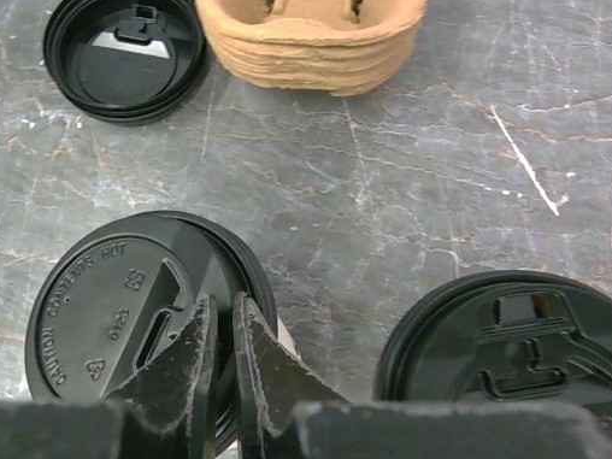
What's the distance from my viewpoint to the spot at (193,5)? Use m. 0.297 m
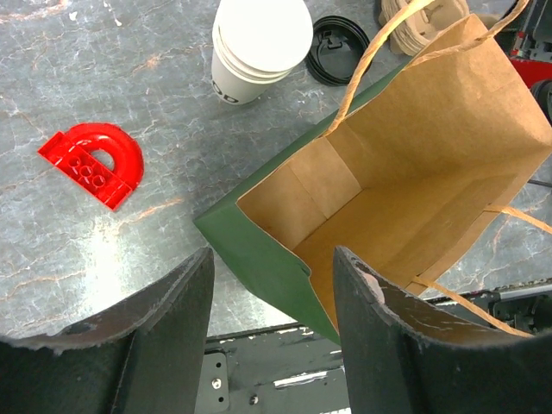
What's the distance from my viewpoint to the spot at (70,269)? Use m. 0.403 m
